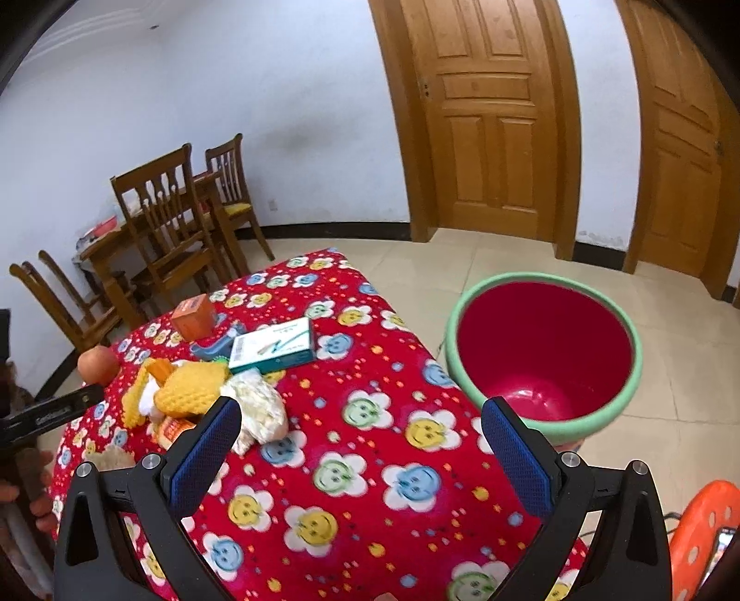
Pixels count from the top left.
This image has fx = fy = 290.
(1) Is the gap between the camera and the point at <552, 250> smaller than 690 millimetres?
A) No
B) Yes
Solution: A
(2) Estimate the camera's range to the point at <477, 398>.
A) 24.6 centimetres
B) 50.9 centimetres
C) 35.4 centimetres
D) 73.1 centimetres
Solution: A
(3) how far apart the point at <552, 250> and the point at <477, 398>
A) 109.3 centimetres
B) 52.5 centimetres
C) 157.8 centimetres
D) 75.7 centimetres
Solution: C
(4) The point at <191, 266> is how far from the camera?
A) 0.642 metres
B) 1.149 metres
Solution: B
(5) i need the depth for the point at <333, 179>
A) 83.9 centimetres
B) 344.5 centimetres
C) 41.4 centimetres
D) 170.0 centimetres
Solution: D
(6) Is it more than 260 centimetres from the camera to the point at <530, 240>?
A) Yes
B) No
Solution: B
